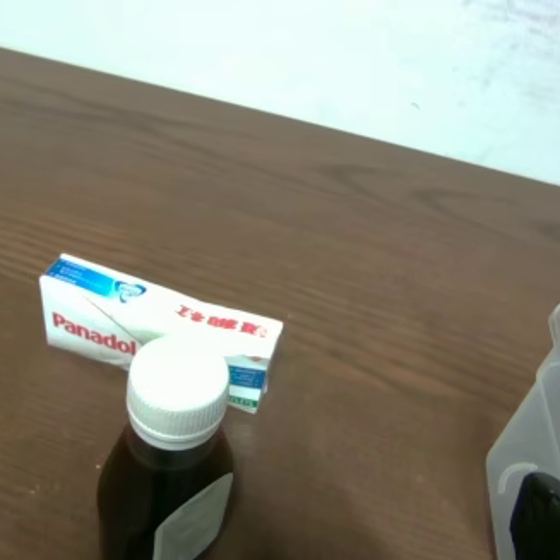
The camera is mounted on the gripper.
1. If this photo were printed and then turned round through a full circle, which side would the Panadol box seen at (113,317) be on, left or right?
left
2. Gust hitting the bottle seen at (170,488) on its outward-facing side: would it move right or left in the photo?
right
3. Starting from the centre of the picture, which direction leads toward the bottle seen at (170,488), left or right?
left
